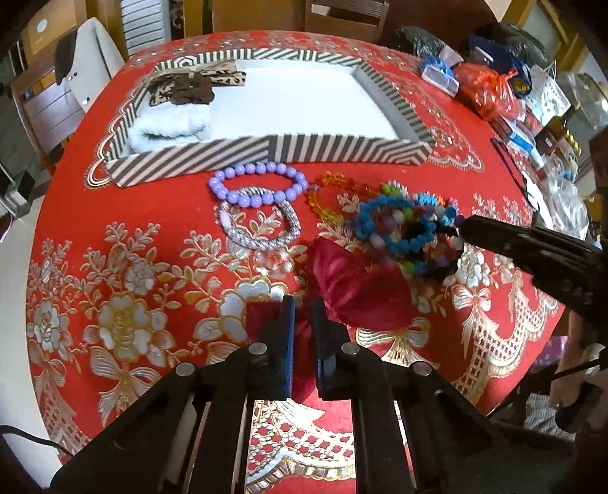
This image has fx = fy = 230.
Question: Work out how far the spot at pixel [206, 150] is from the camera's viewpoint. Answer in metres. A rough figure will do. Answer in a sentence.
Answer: Measured from the camera, the spot at pixel [206, 150] is 0.16 m away.

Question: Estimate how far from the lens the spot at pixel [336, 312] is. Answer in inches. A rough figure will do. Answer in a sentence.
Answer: In camera coordinates, the spot at pixel [336, 312] has a depth of 6 in.

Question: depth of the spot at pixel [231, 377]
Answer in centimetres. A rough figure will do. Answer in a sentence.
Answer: From the viewpoint of this photo, the spot at pixel [231, 377] is 6 cm away.

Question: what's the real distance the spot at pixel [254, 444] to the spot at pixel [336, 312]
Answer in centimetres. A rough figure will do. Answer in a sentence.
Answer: The straight-line distance between the spot at pixel [254, 444] and the spot at pixel [336, 312] is 11 cm.

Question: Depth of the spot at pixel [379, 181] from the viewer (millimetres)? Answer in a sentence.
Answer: From where the picture was taken, the spot at pixel [379, 181] is about 216 mm away.

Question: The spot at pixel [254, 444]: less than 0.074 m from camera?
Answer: nope

